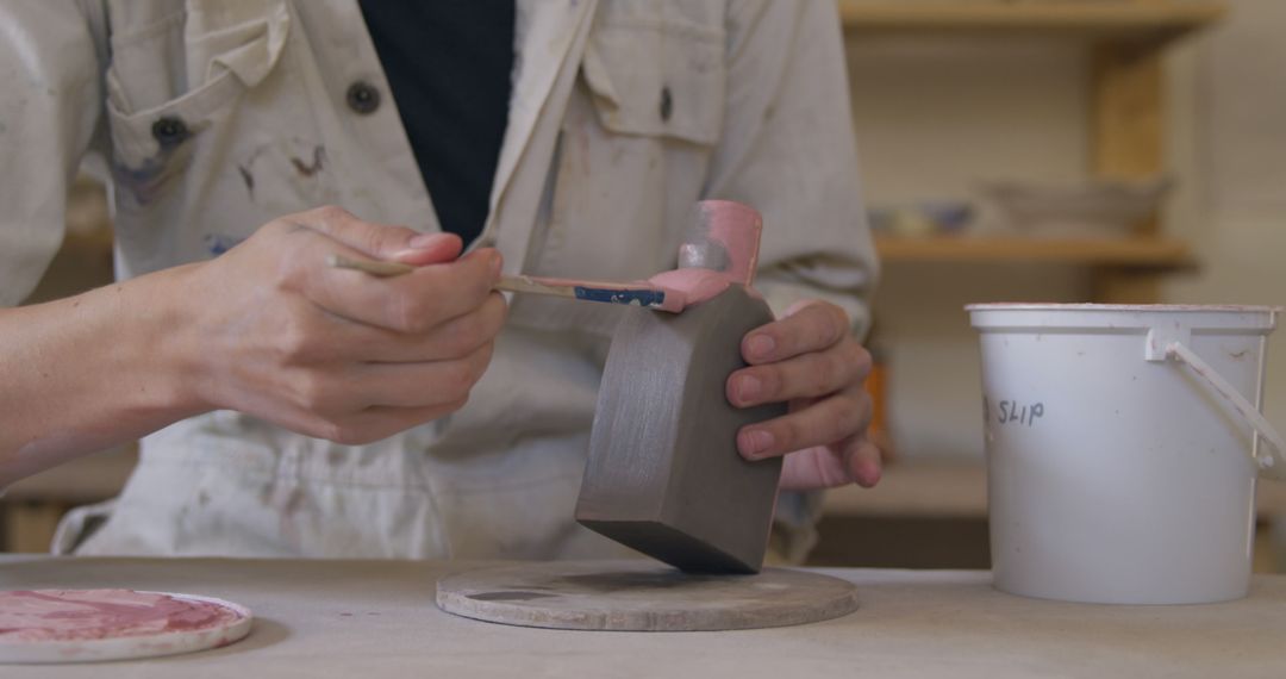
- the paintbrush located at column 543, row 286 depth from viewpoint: 83 cm
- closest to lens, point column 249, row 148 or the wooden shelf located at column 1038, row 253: point column 249, row 148
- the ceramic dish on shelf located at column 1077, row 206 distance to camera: 193 cm
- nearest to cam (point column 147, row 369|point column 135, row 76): point column 147, row 369
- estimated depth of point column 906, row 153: 209 cm
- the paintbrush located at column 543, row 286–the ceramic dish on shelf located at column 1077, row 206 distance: 119 cm
